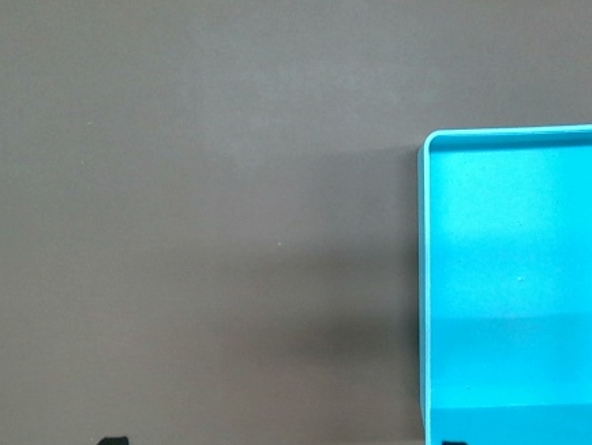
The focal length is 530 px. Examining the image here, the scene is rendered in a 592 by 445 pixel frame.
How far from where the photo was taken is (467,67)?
1.774ft

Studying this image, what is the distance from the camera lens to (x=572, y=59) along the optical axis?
1.742 ft

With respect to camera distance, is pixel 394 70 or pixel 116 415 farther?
pixel 116 415

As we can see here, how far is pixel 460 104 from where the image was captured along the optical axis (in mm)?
545

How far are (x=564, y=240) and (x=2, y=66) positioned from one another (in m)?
0.623

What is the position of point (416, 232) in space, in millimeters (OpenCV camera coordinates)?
(130, 11, 565)

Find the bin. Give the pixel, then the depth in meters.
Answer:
(426, 288), 0.476 meters

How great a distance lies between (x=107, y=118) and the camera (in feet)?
1.891

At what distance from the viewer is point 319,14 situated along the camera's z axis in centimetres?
54.6

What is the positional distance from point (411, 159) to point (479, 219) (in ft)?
0.321

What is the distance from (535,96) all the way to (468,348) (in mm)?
278

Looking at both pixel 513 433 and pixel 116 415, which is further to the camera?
pixel 116 415

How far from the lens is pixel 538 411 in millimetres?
562

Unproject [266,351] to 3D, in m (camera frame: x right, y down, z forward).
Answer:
(-0.033, 0.147, 0.593)

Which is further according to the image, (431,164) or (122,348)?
(122,348)

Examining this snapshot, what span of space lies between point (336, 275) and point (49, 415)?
381 millimetres

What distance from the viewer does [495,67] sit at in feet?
1.766

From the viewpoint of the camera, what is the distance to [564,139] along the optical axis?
1.753 ft
